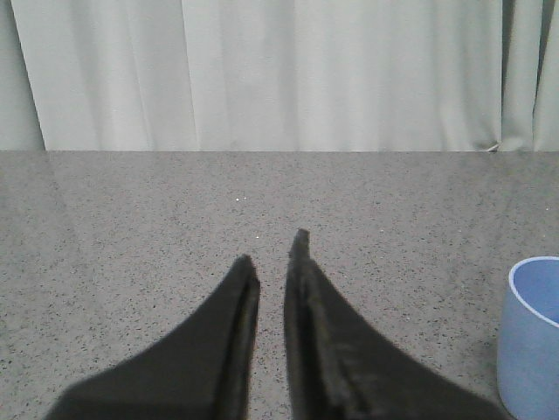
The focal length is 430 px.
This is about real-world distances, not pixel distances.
> Next, the distance between pixel (539, 395) and pixel (223, 44).
The 3D distance between pixel (539, 395) and pixel (223, 44) comes to 605 mm.
> Which is the closer of the two, pixel (494, 346) or pixel (68, 238)?
For pixel (494, 346) versus pixel (68, 238), closer to the camera is pixel (494, 346).
> Report the point-to-point distance between pixel (68, 238) and pixel (539, 333).
The straight-line distance between pixel (68, 238) and pixel (539, 333) is 513 mm.
> Range to pixel (539, 333)?
The estimated depth of pixel (539, 333) from the camera is 263 mm.
> Tell me if pixel (49, 269) is beyond 800 mm from the camera.
no
> Which is closest to the camera between pixel (539, 395) and pixel (223, 44)?
Measured from the camera, the closer of pixel (539, 395) and pixel (223, 44) is pixel (539, 395).
> Compute the depth of pixel (531, 51) in camera coordinates.
The range from the camera to pixel (531, 51) is 662 mm.
